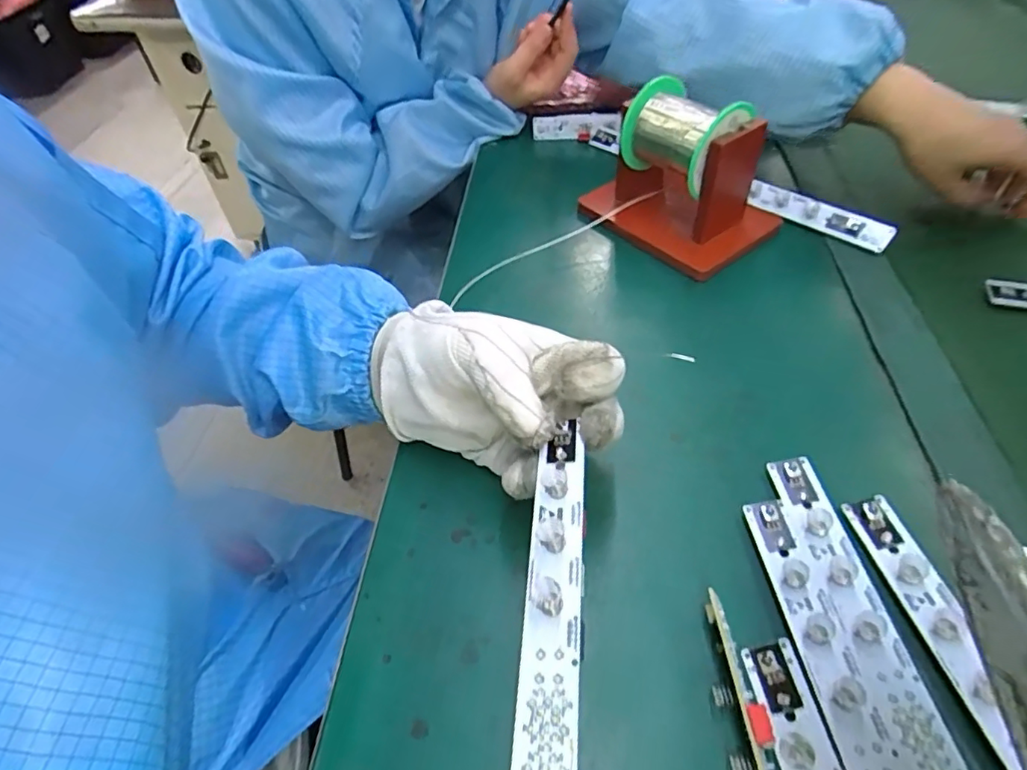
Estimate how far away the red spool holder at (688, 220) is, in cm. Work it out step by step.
Opposite edges: (577, 201), (763, 148)
Physical size ≈ 15.3 cm
Size in pixels = √((763 - 577)² + (201 - 148)²) = 193 px
Focal length ≈ 550 px
Distance = focal length · physical size / size in pixels = 550 · 15.3 / 193 = 43.6 cm
